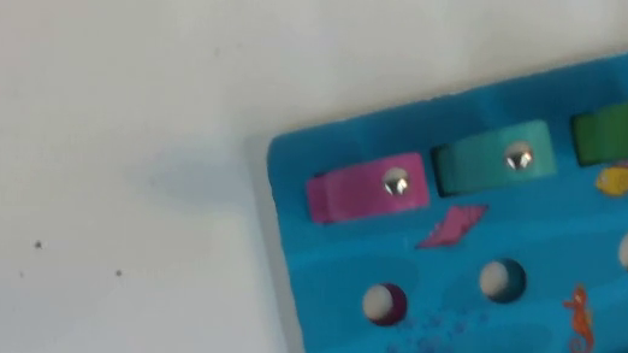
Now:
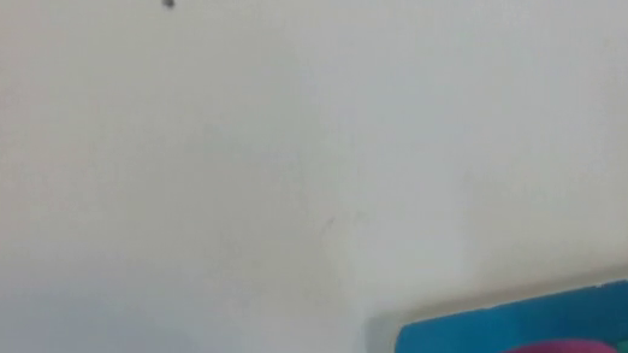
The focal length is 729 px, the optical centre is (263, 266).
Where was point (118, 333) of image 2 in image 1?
[46, 154]
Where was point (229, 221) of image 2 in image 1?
[137, 56]
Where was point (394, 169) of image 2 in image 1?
[274, 10]
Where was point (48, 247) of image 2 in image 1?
out of view
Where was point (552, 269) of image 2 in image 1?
[402, 94]
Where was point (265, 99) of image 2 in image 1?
out of view
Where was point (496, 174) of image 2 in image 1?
[358, 13]
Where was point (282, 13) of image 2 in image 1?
out of view
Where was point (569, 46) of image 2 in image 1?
out of view
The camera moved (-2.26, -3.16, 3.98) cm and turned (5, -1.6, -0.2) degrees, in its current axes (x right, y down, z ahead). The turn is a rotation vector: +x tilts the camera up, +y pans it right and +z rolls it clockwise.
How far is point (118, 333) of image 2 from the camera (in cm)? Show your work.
Same point in image 1: (46, 154)
Lens distortion: small
With the camera's turn undone = (46, 154) rotated by (-5, 1.6, 0.2) degrees = (70, 218)
Parallax in y = 218 − 333 = -115 px
Pixels from centre = 218 − 266 = -48 px
Depth = (focal length × move down − pixels from centre × move ahead) ÷ parallax = (729 × (-3.16) − (-48) × 3.98) ÷ (-115) = (-2303.64 − (-191.04)) ÷ (-115) = -2112.6 ÷ (-115) = 18.4 cm
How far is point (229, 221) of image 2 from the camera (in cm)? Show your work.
Same point in image 1: (137, 56)
Lens distortion: small
With the camera's turn undone = (137, 56) rotated by (-5, 1.6, 0.2) degrees = (161, 124)
Parallax in y = 124 − 221 = -97 px
Pixels from centre = 124 − 266 = -142 px
Depth = (focal length × move down − pixels from centre × move ahead) ÷ parallax = (729 × (-3.16) − (-142) × 3.98) ÷ (-97) = (-2303.64 − (-565.16)) ÷ (-97) = -1738.48 ÷ (-97) = 17.9 cm
